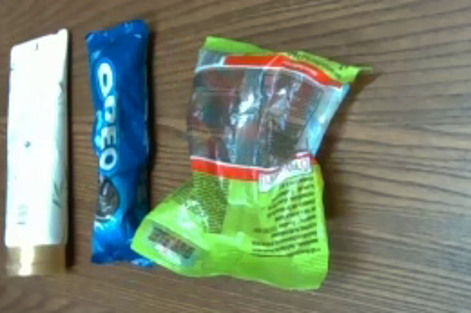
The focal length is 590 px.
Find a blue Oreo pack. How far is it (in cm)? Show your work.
Position in the image: (118, 44)
Endpoints: (118, 26), (118, 261)
Size in the image = 261 - 26 = 235 px
Actual size ≈ 18.6 cm
Depth = focal length * actual size / size in the image = 590 * 18.6 / 235 = 46.7 cm
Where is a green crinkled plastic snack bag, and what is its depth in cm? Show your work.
Position in the image: (236, 225)
Endpoints: (226, 274), (266, 52)
Size in the image = sqrt((266 - 226)^2 + (274 - 52)^2) = 226 px
Actual size ≈ 14.9 cm
Depth = focal length * actual size / size in the image = 590 * 14.9 / 226 = 38.9 cm
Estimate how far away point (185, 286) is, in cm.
46.0
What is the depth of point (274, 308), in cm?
42.2
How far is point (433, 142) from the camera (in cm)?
36.7
